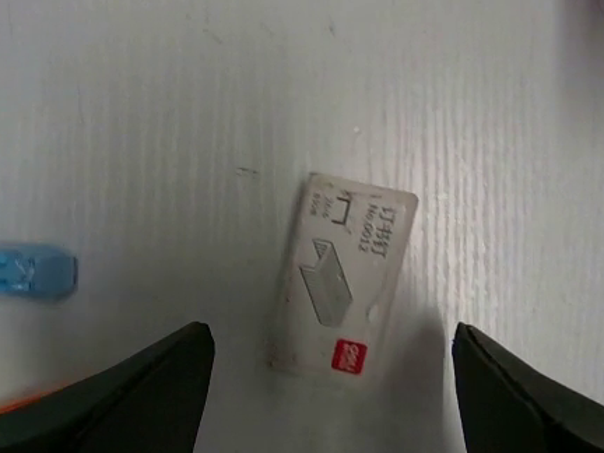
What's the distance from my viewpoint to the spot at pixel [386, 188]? About 14.7 cm.
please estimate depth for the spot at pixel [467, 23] About 16.3 cm.
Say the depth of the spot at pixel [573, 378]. Roughly 15.7 cm.
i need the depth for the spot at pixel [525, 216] I'd estimate 16.0 cm.
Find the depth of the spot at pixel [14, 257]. Looks like 14.6 cm.
